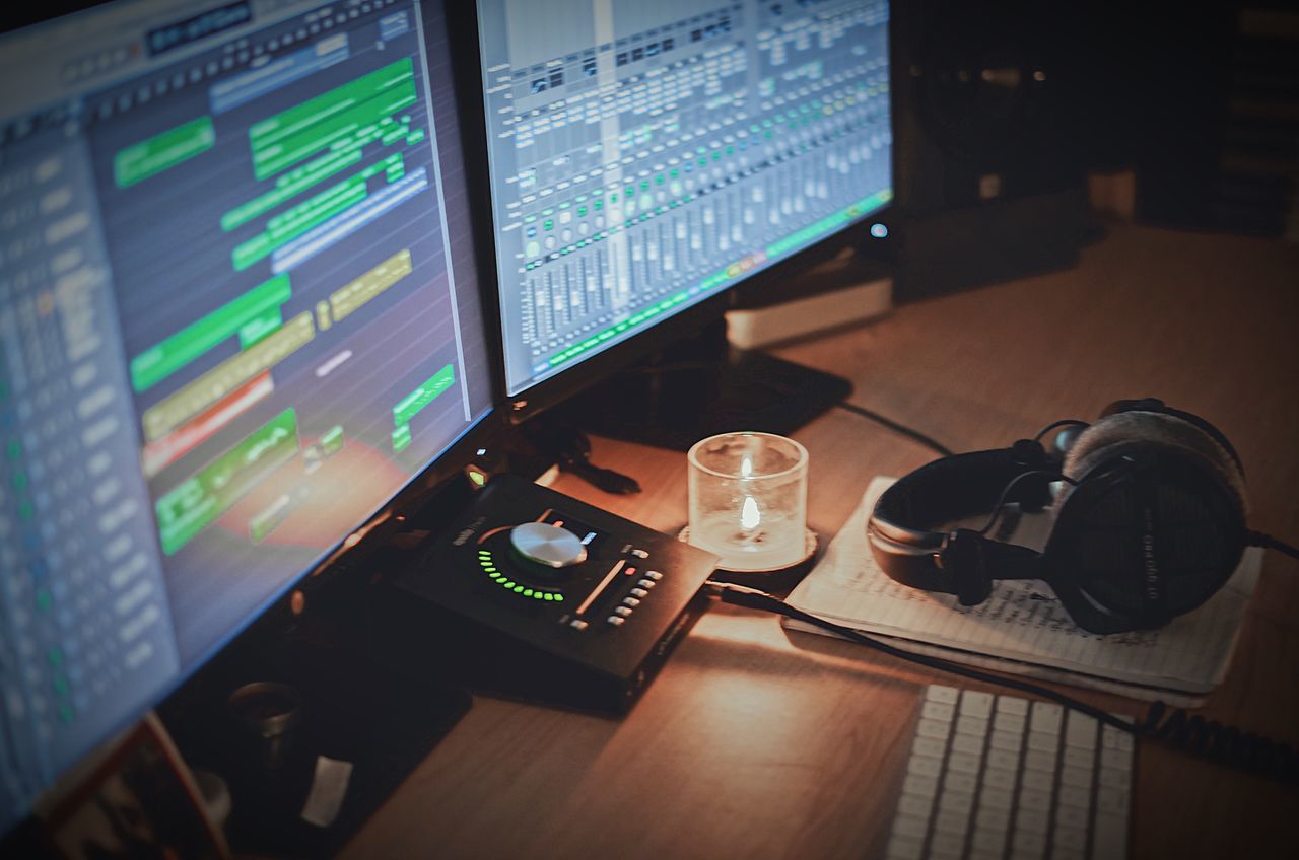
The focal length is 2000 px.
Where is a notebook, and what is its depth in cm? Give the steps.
Pixel: (1028, 623)
Opposite edges: (802, 583), (1230, 657)
Size in pixels = sqrt((1230 - 802)^2 + (657 - 583)^2) = 434 px
True size ≈ 20.7 cm
Depth = focal length * true size / size in pixels = 2000 * 20.7 / 434 = 95.4 cm
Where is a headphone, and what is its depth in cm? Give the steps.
Pixel: (1100, 512)
Opposite edges: (867, 532), (1246, 504)
Size in pixels = sqrt((1246 - 867)^2 + (532 - 504)^2) = 380 px
True size ≈ 17.9 cm
Depth = focal length * true size / size in pixels = 2000 * 17.9 / 380 = 94.2 cm
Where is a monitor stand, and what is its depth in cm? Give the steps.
Pixel: (705, 393)
Opposite edges: (562, 407), (851, 383)
Size in pixels = sqrt((851 - 562)^2 + (407 - 383)^2) = 290 px
True size ≈ 16.9 cm
Depth = focal length * true size / size in pixels = 2000 * 16.9 / 290 = 116.6 cm
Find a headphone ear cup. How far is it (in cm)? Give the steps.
Pixel: (1145, 521)
Opposite edges: (1108, 630), (1181, 420)
Size in pixels = sqrt((1181 - 1108)^2 + (630 - 420)^2) = 222 px
True size ≈ 10.4 cm
Depth = focal length * true size / size in pixels = 2000 * 10.4 / 222 = 93.7 cm
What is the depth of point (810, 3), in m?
1.15
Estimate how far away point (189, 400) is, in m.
0.79
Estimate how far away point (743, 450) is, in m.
1.05
